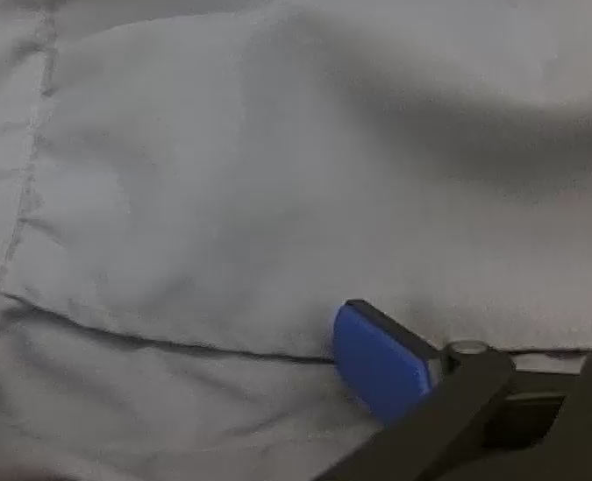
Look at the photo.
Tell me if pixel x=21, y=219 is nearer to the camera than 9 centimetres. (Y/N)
N.
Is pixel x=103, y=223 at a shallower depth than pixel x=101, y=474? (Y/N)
N.
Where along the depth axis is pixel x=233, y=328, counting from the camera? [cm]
About 16.8 centimetres.
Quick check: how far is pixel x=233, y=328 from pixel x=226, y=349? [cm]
About 0.6 centimetres.
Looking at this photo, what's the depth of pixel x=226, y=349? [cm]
About 16.6 centimetres.
